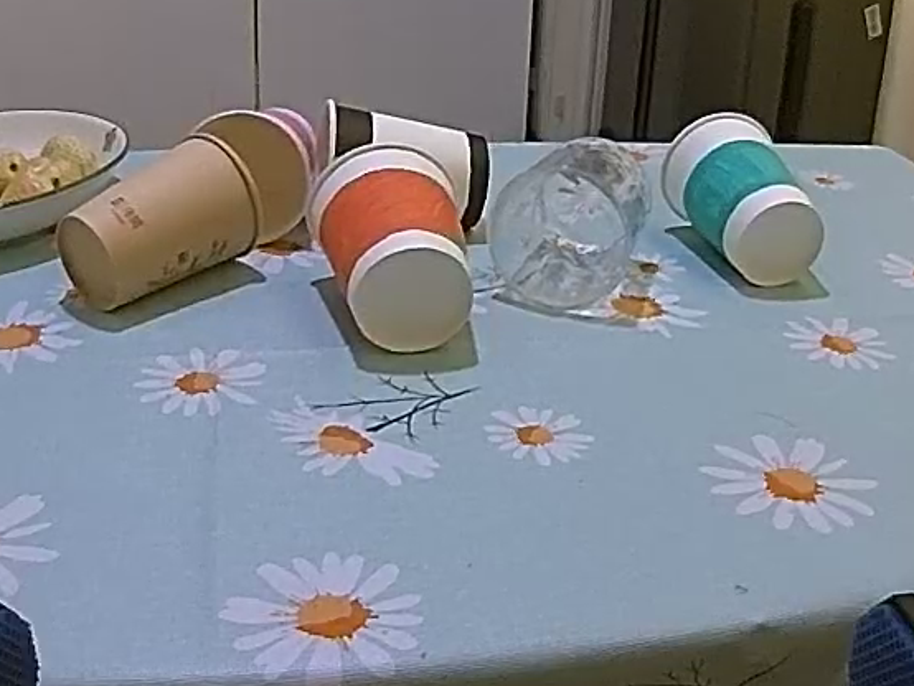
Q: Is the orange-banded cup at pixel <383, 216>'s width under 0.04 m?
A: No.
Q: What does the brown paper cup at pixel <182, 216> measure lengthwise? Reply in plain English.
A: The longest measurement of the brown paper cup at pixel <182, 216> is around 0.103 m.
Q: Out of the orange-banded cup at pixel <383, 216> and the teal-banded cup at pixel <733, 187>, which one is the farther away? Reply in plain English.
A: Of the orange-banded cup at pixel <383, 216> and the teal-banded cup at pixel <733, 187>, the more remote from the camera is the teal-banded cup.
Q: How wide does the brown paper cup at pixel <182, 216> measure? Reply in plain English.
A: For the brown paper cup at pixel <182, 216>, the width is 0.059 m.
